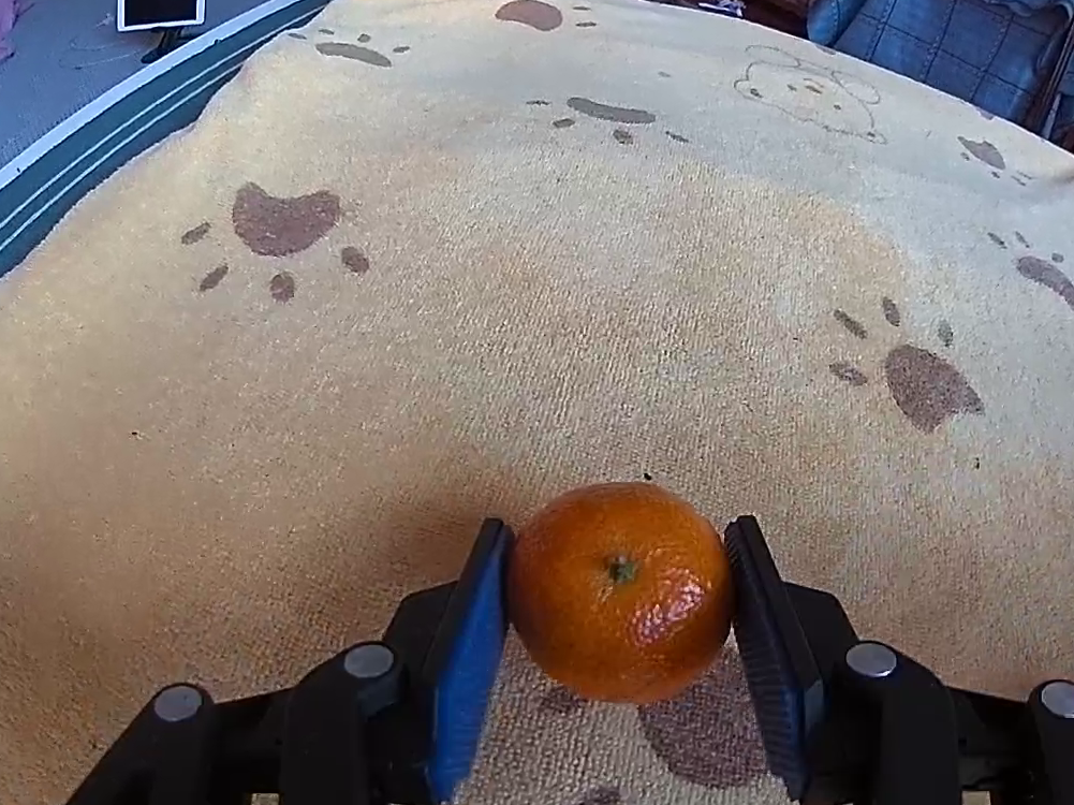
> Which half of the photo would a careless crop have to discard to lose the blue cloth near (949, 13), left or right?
right
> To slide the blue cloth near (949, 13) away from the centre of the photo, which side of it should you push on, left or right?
left
